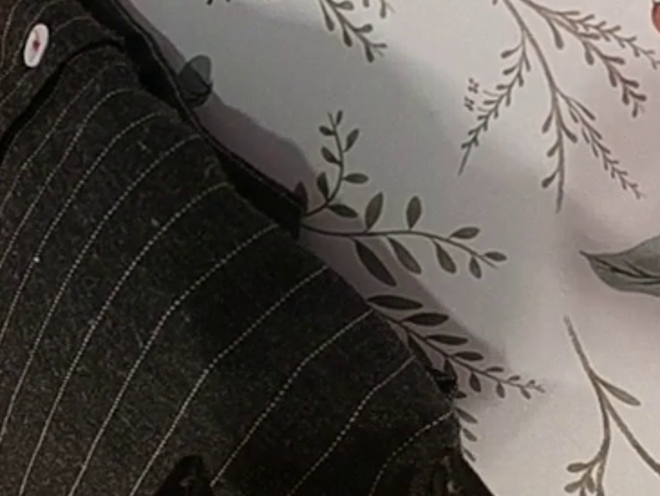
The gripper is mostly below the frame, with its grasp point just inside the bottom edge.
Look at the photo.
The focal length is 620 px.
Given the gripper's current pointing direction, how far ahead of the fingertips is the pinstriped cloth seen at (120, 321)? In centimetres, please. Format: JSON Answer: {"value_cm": 2.9}
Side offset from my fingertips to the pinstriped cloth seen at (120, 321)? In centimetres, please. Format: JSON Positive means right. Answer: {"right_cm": -3.9}
